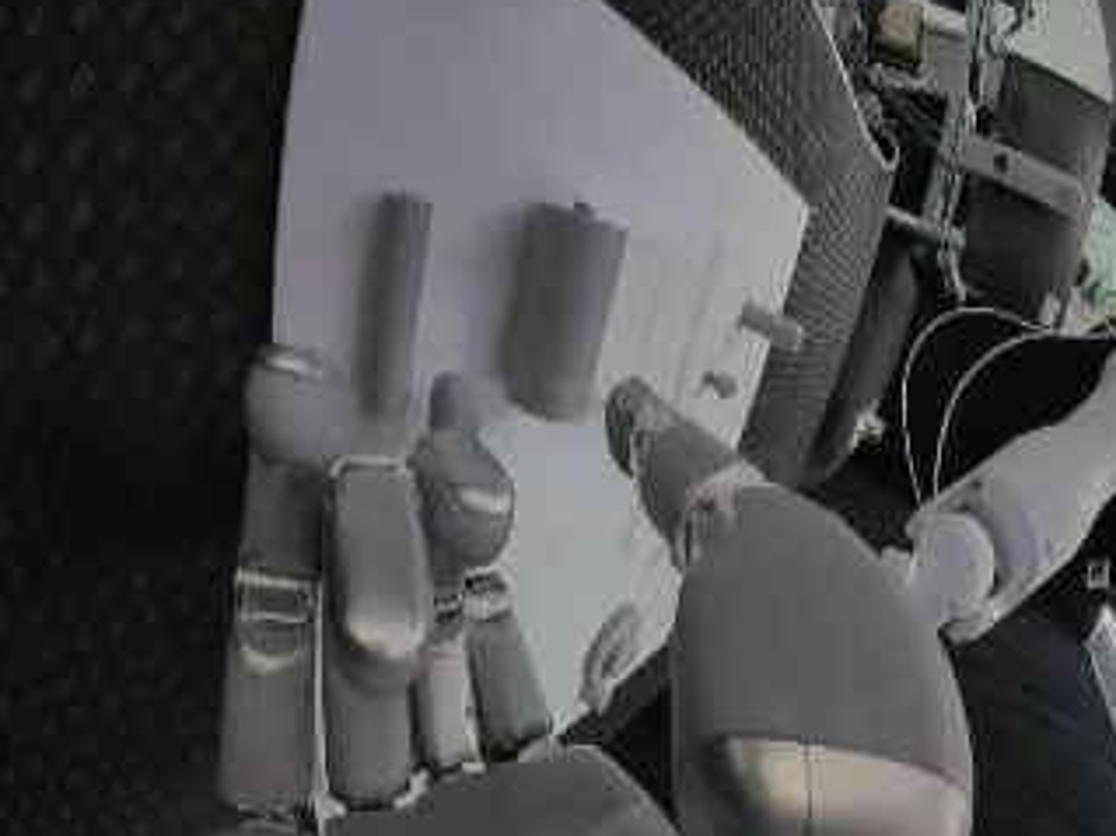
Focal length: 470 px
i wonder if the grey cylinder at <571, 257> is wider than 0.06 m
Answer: no
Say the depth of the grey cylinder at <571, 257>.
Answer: The distance from the camera to the grey cylinder at <571, 257> is 15.0 cm.
